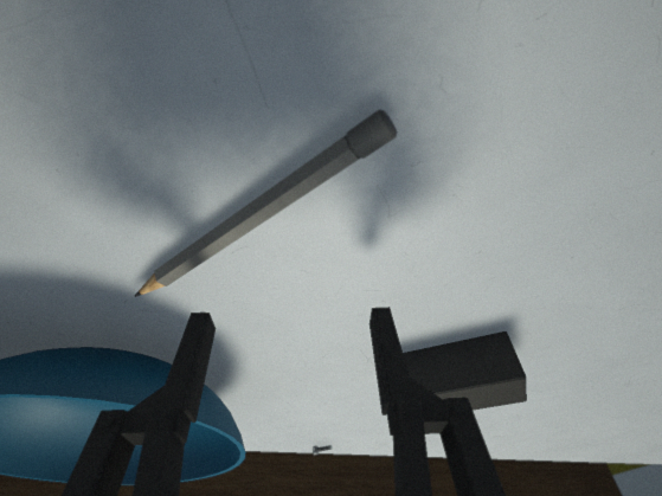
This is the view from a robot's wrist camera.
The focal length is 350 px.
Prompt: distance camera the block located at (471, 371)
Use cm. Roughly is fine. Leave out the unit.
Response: 20

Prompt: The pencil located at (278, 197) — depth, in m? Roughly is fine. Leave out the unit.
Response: 0.12

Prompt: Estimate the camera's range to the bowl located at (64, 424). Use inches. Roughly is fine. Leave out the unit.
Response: 10

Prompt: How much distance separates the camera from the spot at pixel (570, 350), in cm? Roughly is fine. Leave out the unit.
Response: 23

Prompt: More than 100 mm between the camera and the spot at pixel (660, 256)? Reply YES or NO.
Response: YES

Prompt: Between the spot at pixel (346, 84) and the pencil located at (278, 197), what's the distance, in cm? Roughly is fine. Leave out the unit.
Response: 4

